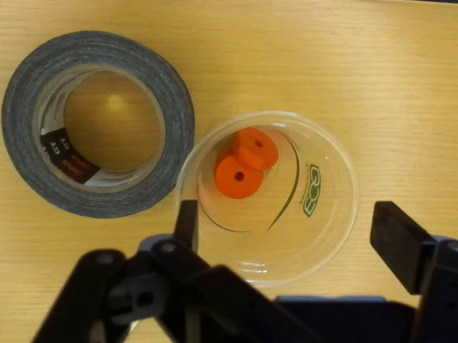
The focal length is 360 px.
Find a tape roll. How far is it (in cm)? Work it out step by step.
Pixel: (96, 192)
Edges: (9, 83), (182, 164)
Span in the image = √((182 − 9)² + (164 − 83)²) = 191 px
Physical span ≈ 11.6 cm
Distance = focal length × physical span / span in the image = 360 × 11.6 / 191 = 21.9 cm
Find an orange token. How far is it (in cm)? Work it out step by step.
Pixel: (238, 178)
Edges: (216, 167), (256, 191)
Span in the image = √((256 − 216)² + (191 − 167)²) = 47 px
Physical span ≈ 3.5 cm
Distance = focal length × physical span / span in the image = 360 × 3.5 / 47 = 26.8 cm
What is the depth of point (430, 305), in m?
0.084
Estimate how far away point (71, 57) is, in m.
0.220
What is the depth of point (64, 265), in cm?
30.5
